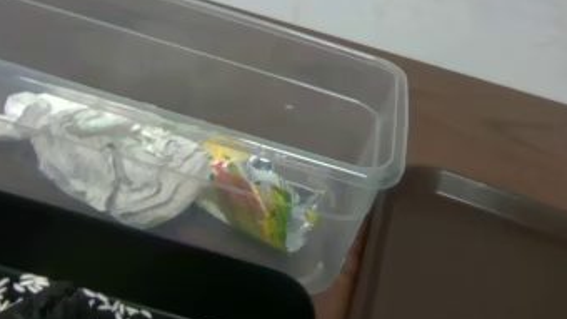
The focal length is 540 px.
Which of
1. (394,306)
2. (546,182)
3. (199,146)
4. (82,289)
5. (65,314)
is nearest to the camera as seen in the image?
(65,314)

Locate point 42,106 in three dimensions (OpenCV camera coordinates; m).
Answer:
(-0.111, -0.025, 0.264)

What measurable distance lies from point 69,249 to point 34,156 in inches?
2.01

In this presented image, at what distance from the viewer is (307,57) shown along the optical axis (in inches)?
13.90

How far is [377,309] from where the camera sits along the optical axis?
1.022ft

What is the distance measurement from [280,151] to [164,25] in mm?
160

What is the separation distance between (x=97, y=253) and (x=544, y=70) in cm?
51.2

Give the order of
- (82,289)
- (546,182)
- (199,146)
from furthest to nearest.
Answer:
1. (546,182)
2. (82,289)
3. (199,146)

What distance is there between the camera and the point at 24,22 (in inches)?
15.02

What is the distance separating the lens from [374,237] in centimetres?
35.4

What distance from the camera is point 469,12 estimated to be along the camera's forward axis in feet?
1.839

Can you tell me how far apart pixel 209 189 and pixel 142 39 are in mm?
143

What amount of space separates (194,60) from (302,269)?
0.528ft

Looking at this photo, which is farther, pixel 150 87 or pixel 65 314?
pixel 150 87

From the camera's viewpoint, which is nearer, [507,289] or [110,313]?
[110,313]

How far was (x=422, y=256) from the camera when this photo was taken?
1.158 feet

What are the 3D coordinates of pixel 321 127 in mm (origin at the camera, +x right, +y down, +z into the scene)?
(27, -22, 376)

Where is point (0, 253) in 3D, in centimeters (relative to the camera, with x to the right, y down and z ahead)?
(-13.8, 4.5, 28.6)

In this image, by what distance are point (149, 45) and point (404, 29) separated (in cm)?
31.6

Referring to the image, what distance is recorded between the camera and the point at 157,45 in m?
0.371

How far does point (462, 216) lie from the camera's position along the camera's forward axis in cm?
39.4

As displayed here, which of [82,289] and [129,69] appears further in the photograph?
[129,69]

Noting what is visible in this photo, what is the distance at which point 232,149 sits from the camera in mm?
258
